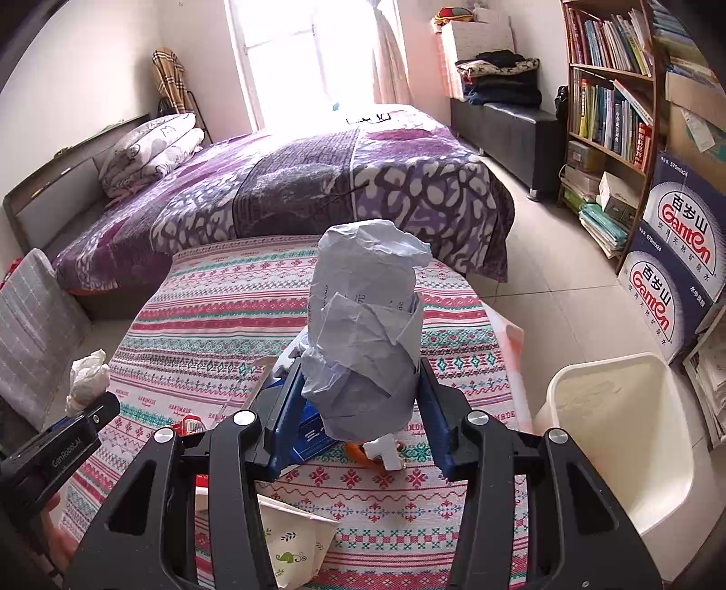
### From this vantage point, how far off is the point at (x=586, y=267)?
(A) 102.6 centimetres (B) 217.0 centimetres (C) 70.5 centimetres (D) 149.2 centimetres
C

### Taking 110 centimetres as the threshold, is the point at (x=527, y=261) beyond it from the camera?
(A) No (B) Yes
A

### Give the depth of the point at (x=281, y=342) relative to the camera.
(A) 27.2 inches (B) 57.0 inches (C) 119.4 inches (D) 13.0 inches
D

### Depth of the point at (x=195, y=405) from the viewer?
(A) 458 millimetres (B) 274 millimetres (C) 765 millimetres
B

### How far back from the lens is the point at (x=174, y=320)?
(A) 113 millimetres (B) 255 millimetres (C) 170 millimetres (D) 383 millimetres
D

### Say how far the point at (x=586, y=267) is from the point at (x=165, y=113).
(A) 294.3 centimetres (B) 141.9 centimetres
A

